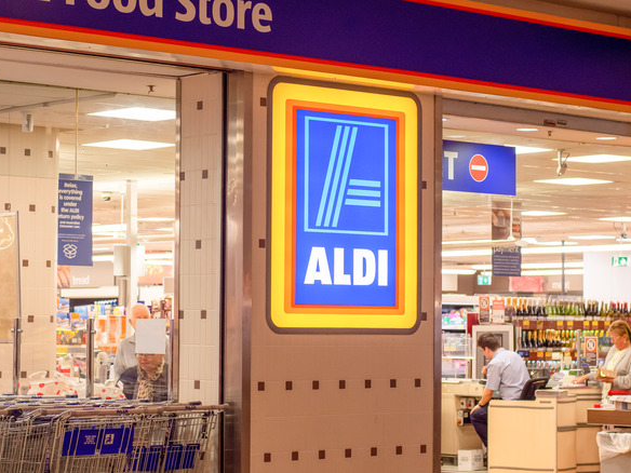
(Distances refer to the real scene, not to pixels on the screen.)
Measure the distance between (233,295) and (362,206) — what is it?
1086 millimetres

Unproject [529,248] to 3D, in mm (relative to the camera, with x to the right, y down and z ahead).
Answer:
(5789, 336, 28864)

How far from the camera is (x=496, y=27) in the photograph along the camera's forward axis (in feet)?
23.3

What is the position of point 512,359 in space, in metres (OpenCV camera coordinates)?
(2.27, 1.41, 12.28)

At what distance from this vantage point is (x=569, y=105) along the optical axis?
24.6 feet

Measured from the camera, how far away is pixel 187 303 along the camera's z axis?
6693 millimetres

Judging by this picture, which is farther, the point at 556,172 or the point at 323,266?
the point at 556,172

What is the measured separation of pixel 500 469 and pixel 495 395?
1.17 m

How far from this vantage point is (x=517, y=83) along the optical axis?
23.6 feet

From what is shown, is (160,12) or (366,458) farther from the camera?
(366,458)

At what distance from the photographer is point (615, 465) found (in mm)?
11323

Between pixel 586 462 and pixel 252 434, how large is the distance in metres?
6.62

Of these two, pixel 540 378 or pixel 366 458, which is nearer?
pixel 366 458

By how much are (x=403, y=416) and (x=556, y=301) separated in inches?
476

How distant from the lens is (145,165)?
9.44 m

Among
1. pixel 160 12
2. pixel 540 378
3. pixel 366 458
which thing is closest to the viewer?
pixel 160 12

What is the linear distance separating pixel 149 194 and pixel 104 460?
600 centimetres

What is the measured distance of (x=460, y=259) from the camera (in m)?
34.1

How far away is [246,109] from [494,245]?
45.5ft

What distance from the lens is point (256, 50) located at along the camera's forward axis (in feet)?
20.1

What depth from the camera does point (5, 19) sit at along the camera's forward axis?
529cm

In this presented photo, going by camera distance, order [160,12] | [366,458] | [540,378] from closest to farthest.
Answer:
[160,12]
[366,458]
[540,378]

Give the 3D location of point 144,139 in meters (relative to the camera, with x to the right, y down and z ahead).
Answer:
(-1.33, -0.75, 8.17)
